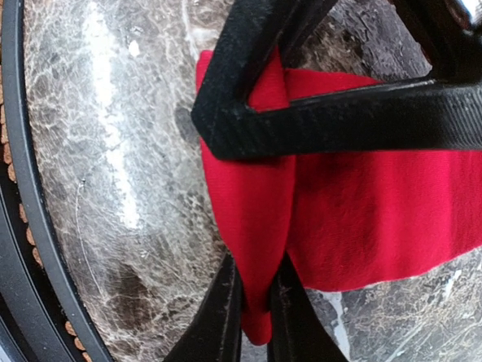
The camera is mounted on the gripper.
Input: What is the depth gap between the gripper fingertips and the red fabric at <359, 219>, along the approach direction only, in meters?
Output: Estimated 0.014 m.
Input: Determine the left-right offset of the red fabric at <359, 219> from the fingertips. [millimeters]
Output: 35 mm to the right.
